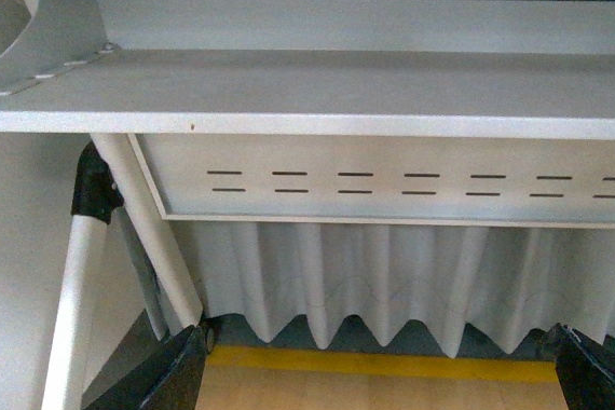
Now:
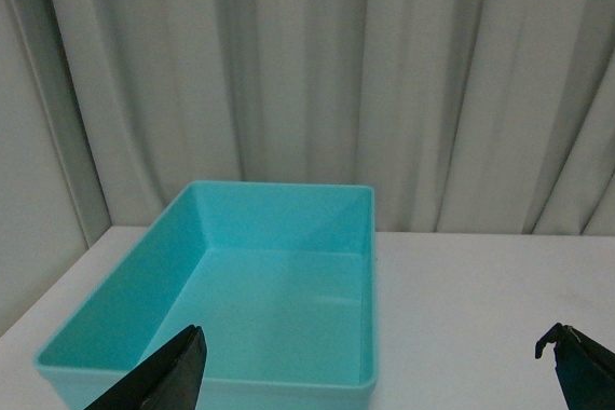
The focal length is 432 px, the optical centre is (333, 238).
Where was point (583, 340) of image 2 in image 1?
on the gripper
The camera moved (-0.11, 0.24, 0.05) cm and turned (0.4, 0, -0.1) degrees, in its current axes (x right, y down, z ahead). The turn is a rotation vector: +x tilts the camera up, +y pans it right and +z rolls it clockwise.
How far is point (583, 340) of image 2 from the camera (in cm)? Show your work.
Same point in image 1: it moves with the camera, so can't triangulate
Depth ~ 9.2 cm
